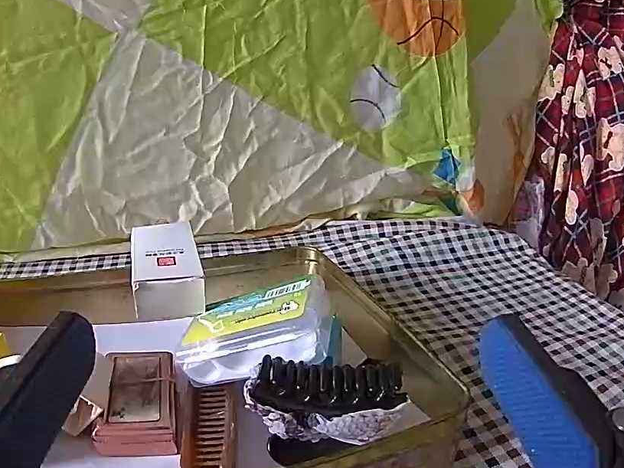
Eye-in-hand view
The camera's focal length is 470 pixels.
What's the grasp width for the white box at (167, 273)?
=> 4.0 centimetres
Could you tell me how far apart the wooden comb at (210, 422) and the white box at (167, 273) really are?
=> 8.5 centimetres
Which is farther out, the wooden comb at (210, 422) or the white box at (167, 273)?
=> The white box
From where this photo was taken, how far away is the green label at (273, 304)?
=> 23.6 centimetres
